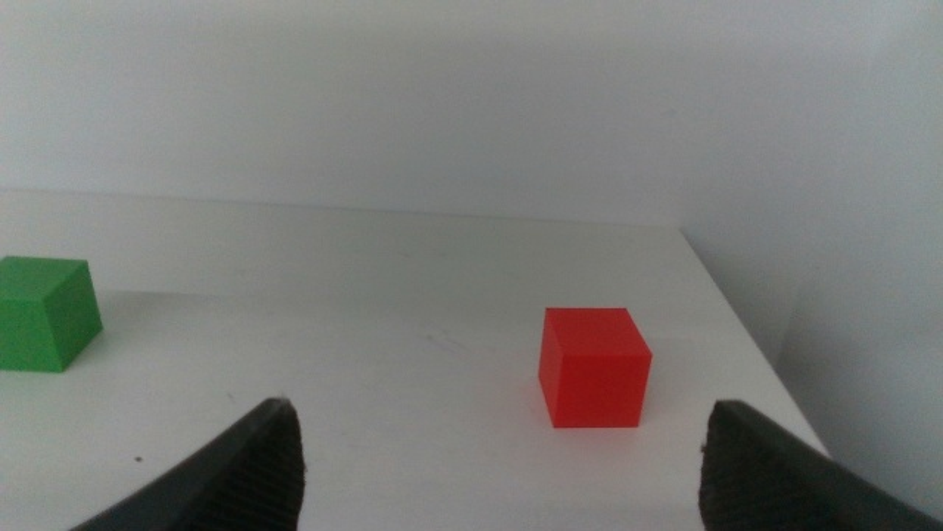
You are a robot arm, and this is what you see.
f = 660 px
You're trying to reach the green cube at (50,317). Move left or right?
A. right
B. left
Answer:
B. left
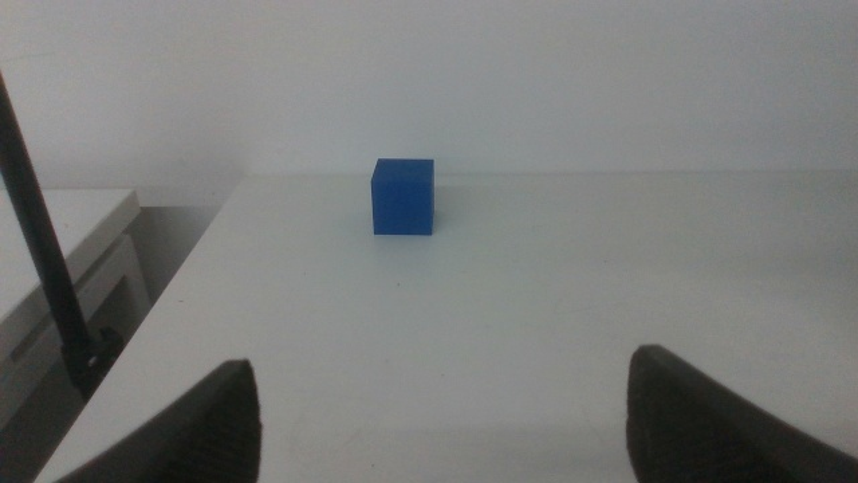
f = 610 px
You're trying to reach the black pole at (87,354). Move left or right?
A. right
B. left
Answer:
B. left
